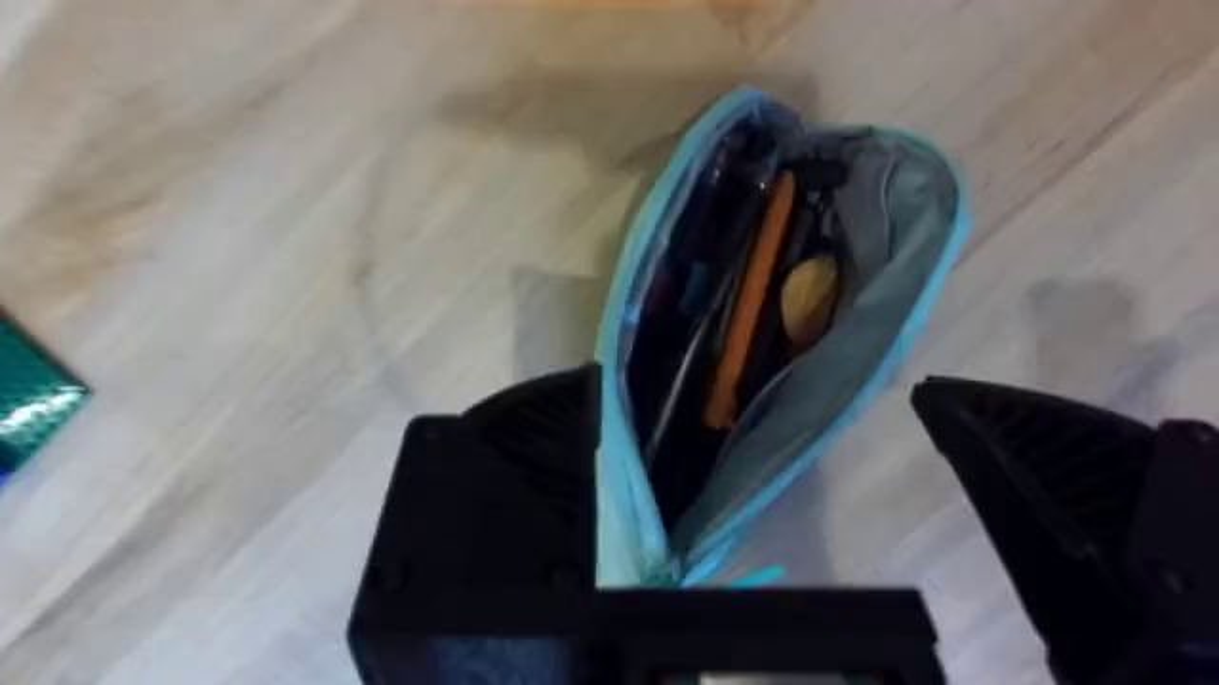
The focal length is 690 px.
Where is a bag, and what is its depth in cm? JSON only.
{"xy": [899, 200], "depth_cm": 27.2}
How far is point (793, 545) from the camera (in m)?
0.35
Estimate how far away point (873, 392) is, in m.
0.24
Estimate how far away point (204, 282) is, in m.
0.34
